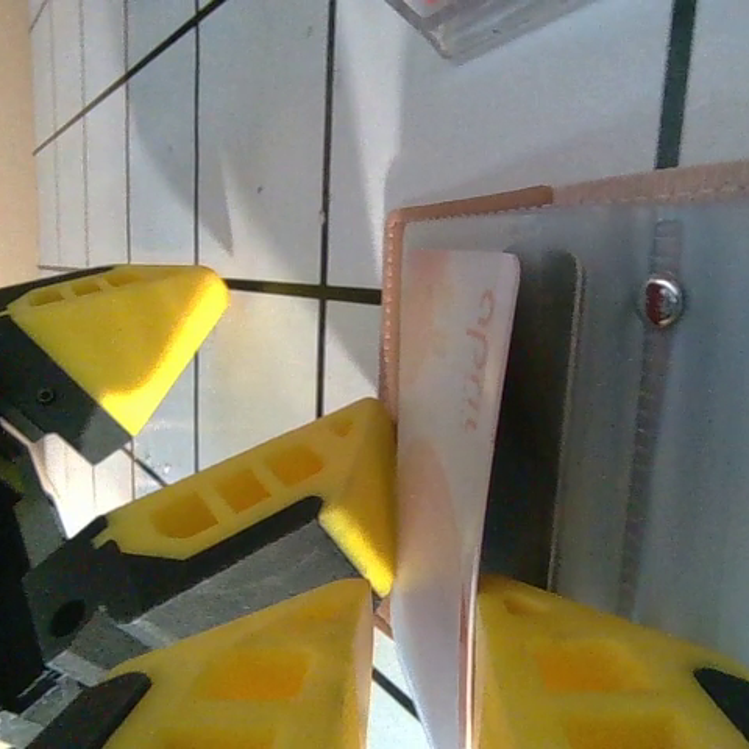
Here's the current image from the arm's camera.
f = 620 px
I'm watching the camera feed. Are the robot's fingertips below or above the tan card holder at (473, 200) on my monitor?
In the camera image, the robot's fingertips are below the tan card holder at (473, 200).
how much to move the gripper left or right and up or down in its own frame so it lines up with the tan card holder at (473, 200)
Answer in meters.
Shift 0.012 m to the right and 0.049 m up.
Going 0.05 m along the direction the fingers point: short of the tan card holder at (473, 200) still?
yes
